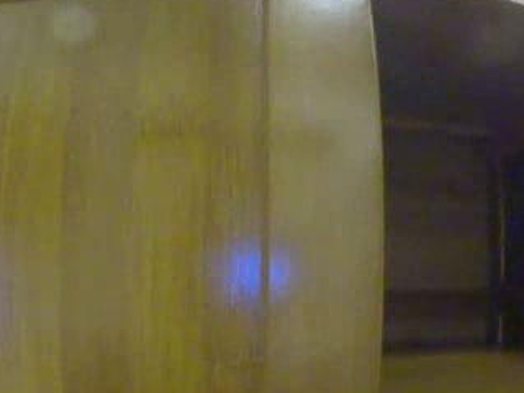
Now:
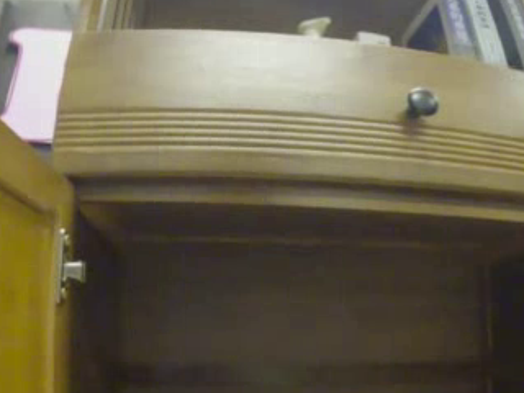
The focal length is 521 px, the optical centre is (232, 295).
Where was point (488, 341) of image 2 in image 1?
[503, 266]
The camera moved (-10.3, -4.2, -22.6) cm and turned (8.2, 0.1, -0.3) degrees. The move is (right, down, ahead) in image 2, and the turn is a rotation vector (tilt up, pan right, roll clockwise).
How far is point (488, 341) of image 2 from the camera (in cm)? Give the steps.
Same point in image 1: (503, 266)
Lens distortion: too large to triangulate
Estimated depth: about 76.9 cm
